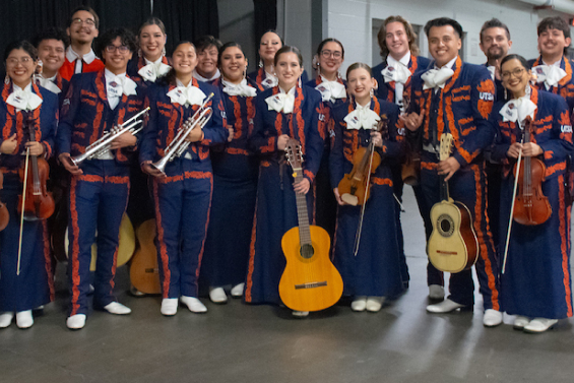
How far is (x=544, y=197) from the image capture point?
3608mm

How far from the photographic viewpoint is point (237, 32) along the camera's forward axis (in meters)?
8.73

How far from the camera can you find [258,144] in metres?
4.18

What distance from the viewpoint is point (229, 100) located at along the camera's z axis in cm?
446

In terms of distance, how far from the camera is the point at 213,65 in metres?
4.58

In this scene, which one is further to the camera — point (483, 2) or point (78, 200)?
point (483, 2)

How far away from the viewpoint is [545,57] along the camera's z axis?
4230 millimetres

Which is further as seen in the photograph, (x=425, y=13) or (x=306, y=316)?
(x=425, y=13)

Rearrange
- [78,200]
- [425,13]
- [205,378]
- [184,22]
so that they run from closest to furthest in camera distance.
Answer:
[205,378]
[78,200]
[184,22]
[425,13]

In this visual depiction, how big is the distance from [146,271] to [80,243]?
2.15ft

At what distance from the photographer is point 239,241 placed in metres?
4.62

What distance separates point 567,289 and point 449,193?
753 mm

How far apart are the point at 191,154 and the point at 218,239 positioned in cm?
69

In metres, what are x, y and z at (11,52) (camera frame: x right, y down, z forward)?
(-1.41, -0.71, 3.84)

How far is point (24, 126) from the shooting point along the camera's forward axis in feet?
12.5

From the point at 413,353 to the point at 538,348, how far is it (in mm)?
599

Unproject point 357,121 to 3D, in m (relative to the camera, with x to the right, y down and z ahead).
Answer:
(0.38, -0.38, 4.04)

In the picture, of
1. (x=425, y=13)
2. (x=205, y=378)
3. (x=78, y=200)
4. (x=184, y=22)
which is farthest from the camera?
(x=425, y=13)

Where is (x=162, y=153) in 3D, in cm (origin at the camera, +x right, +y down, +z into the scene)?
(-67, -20, 406)

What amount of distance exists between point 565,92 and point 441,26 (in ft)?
2.57

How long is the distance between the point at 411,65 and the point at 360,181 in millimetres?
875

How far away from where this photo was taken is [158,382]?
10.6ft

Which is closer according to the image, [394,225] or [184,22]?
[394,225]
